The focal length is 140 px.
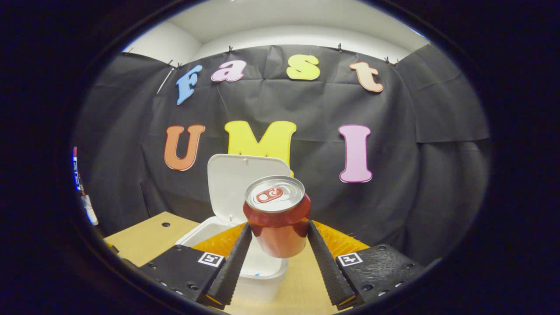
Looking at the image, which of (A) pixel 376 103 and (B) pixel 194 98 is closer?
(A) pixel 376 103

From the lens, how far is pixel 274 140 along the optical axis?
0.638 meters

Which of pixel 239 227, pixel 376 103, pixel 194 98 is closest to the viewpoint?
pixel 239 227

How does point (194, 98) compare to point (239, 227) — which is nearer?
point (239, 227)

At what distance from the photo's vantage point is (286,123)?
63.6 cm

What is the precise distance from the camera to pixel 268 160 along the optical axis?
0.290 m

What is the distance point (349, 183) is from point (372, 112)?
43.0 cm

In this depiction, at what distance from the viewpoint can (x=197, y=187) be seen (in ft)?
2.156

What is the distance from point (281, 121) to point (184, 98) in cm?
69.6

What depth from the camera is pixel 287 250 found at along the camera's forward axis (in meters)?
0.120

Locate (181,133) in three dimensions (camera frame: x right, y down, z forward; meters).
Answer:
(-0.605, -0.194, 0.662)

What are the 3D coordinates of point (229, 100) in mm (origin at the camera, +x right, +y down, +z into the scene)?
(-287, -380, 659)

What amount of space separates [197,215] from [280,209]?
817mm

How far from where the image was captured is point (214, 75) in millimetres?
666

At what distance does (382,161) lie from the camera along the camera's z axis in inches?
22.55

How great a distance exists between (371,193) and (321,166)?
1.037 ft

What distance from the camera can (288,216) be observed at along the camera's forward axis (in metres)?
0.103

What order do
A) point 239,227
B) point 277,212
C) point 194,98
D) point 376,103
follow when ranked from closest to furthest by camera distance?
point 277,212 < point 239,227 < point 376,103 < point 194,98

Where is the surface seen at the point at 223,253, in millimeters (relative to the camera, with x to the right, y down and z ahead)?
(-44, 78, 76)

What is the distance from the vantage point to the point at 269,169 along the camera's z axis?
0.294 metres

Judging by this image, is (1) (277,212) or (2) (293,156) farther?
(2) (293,156)

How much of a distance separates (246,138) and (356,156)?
20.83 inches

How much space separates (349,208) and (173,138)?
3.580ft
